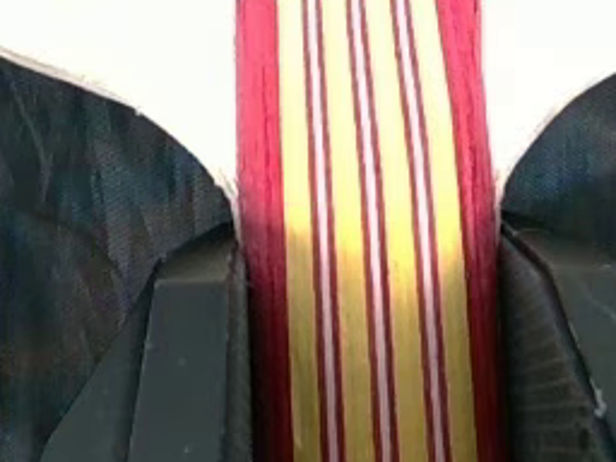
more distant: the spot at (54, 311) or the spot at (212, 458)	The spot at (54, 311).
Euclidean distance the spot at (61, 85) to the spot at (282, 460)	6 cm.
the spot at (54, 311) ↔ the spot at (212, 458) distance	5 cm.
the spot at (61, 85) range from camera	12 cm.
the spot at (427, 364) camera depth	8 cm.
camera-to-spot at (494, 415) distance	8 cm.
